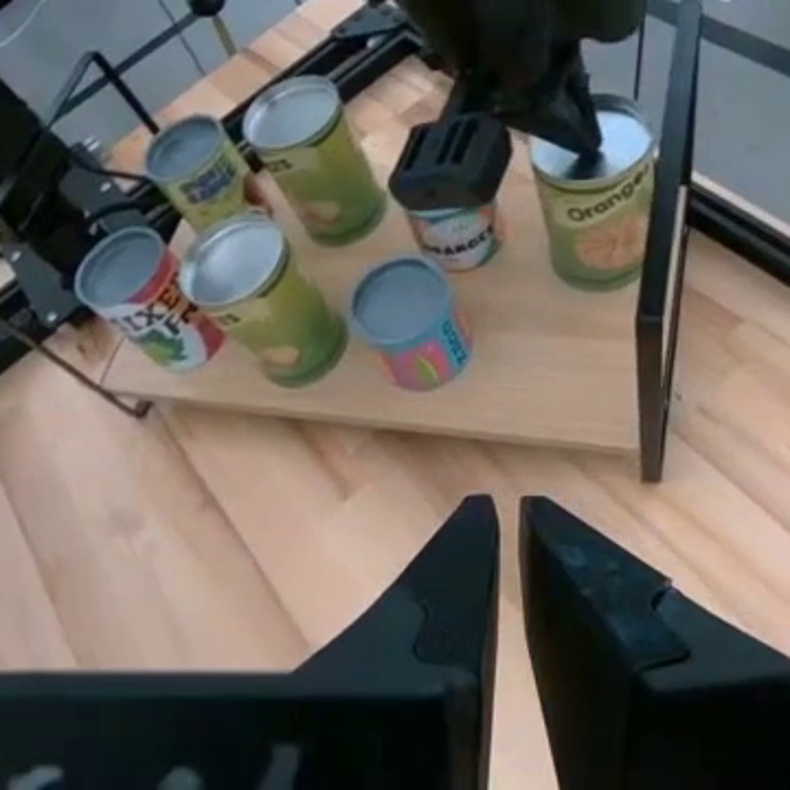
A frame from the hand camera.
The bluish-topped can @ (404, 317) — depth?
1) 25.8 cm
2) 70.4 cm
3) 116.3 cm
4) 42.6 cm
4
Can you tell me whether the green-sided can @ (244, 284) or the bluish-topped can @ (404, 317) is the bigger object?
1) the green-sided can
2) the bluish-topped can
1
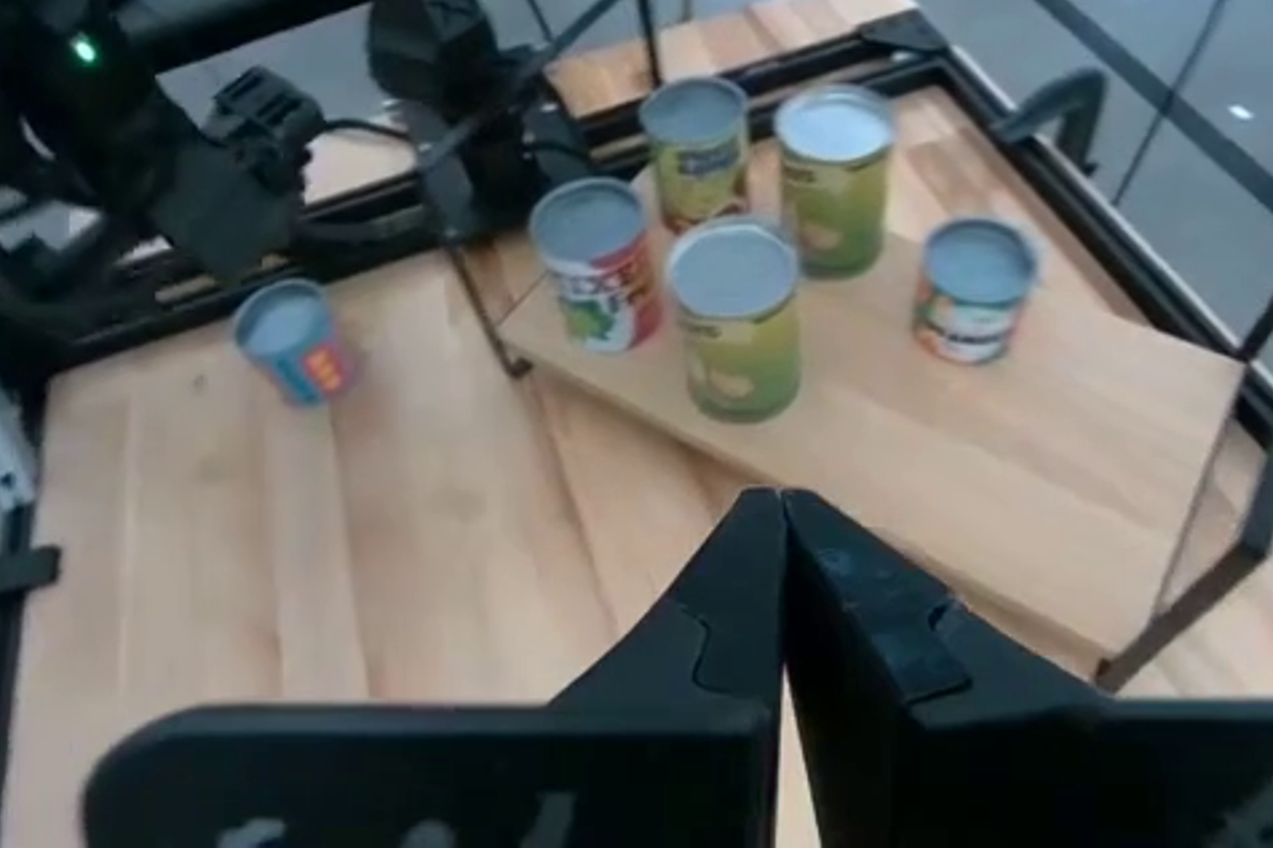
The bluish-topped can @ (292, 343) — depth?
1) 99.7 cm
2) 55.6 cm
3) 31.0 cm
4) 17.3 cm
2
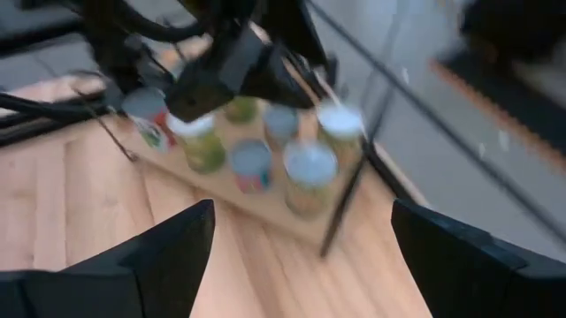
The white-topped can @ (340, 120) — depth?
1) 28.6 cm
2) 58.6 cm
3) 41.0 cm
3
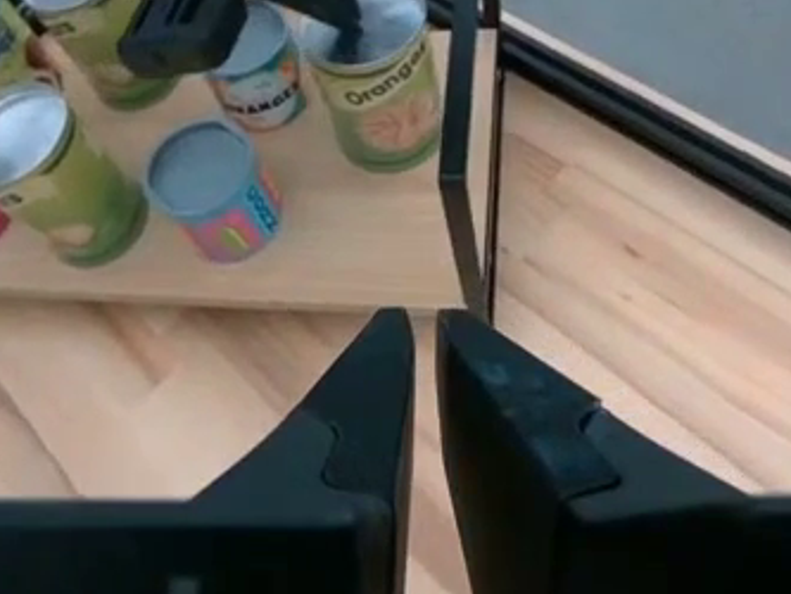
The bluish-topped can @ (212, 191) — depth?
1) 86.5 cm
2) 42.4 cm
2
